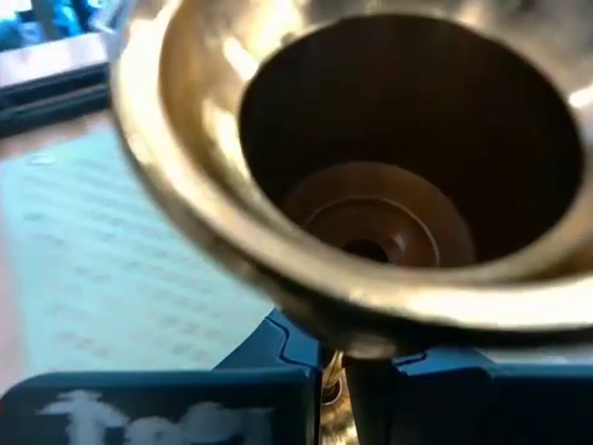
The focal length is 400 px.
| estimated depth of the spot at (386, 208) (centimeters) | 12 |
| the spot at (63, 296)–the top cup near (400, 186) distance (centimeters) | 18 |
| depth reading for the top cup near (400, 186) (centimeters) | 12 |
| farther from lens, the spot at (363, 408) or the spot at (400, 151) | spot at (400, 151) |
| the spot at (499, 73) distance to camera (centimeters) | 10 |
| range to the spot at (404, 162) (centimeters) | 12 |
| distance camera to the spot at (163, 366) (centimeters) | 19 |
